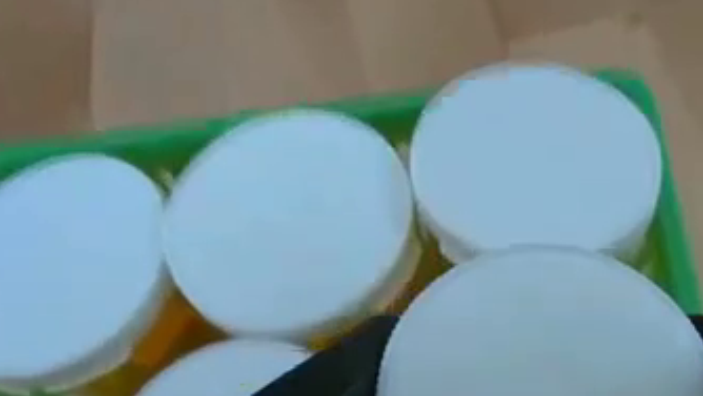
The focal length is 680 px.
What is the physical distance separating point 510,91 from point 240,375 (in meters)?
0.07

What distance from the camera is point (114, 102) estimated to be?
0.26 metres

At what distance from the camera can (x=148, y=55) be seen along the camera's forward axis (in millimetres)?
267

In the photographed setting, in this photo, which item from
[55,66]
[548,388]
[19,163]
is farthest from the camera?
[55,66]

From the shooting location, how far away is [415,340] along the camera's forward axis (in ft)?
0.29

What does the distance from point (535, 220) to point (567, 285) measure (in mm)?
27

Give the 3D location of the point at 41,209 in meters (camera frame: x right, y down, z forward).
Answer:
(-0.059, 0.003, 0.147)

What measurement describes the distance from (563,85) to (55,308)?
0.338 feet

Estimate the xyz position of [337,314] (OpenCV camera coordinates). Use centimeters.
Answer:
(-0.2, 2.0, 11.9)

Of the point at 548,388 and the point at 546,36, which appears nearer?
the point at 548,388

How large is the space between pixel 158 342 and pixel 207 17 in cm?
16.5

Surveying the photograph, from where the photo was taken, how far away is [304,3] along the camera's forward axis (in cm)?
26.1

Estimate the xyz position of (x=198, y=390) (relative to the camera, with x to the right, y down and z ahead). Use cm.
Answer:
(-2.5, 3.2, 11.9)

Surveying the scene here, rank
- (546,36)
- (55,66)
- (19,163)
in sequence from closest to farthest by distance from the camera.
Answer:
(19,163) < (546,36) < (55,66)

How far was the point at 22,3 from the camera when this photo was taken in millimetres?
300

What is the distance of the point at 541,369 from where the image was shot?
86 millimetres

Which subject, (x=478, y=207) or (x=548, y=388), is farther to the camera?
(x=478, y=207)

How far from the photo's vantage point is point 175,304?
0.14 m

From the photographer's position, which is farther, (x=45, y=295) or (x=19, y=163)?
(x=19, y=163)

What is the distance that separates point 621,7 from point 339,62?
9.8cm

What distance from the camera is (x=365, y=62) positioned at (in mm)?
238

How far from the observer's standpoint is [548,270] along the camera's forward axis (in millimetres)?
92

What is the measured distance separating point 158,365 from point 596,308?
3.36 inches
